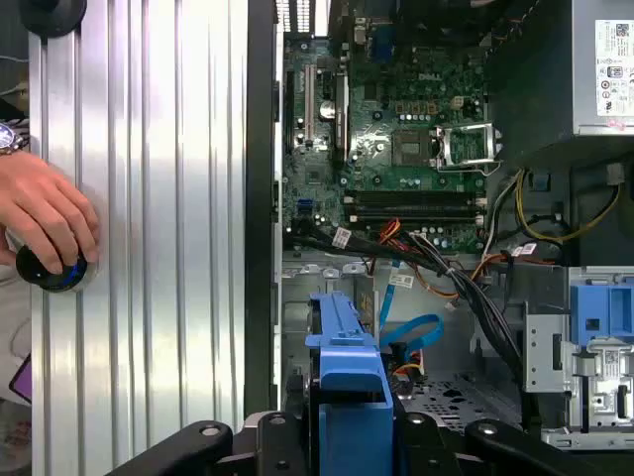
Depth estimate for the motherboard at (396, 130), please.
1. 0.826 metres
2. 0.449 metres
2.
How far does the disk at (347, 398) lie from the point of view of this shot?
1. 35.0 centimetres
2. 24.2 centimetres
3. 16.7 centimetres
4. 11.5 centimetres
4.
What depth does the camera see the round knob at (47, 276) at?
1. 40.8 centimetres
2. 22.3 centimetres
1.
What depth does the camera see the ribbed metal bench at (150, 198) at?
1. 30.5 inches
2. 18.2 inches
2.
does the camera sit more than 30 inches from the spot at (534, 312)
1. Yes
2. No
2.
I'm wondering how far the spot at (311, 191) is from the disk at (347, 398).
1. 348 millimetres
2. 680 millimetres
1.
